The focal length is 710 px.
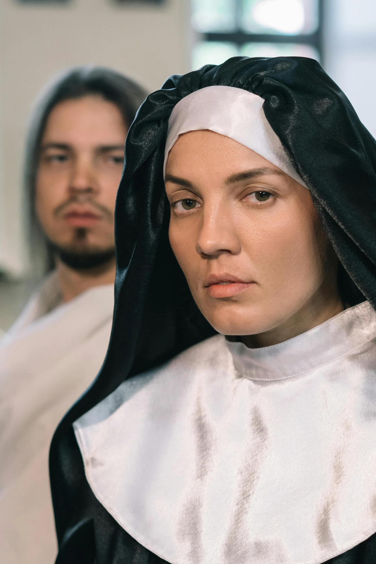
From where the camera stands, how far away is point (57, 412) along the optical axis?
7.31 feet

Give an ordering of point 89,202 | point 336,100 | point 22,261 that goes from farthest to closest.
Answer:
point 22,261 → point 89,202 → point 336,100

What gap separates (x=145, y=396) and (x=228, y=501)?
1.16 ft

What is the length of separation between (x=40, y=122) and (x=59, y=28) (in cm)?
281

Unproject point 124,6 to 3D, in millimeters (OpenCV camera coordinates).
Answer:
(-468, -2022, 5176)

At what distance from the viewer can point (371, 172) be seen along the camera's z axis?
132 centimetres

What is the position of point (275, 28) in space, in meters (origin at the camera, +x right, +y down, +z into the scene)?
(0.75, -2.18, 6.11)

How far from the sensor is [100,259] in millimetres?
2496

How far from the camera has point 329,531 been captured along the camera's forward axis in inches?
51.4

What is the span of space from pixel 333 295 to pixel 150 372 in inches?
19.4

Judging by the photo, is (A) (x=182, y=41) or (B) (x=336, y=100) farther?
(A) (x=182, y=41)

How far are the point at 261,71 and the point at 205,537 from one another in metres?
0.92

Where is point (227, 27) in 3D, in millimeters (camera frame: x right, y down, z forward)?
(332, -2146, 5959)

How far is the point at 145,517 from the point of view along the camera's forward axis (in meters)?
1.49

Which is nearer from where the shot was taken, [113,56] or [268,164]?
[268,164]

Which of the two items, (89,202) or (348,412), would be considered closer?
(348,412)

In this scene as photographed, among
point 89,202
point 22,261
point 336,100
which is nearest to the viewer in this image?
point 336,100

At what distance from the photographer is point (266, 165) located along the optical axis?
133cm

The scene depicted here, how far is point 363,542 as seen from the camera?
132 cm

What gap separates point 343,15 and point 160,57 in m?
1.82

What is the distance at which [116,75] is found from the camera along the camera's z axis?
2577 millimetres

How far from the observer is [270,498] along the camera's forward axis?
139 centimetres

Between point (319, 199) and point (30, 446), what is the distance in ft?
4.51
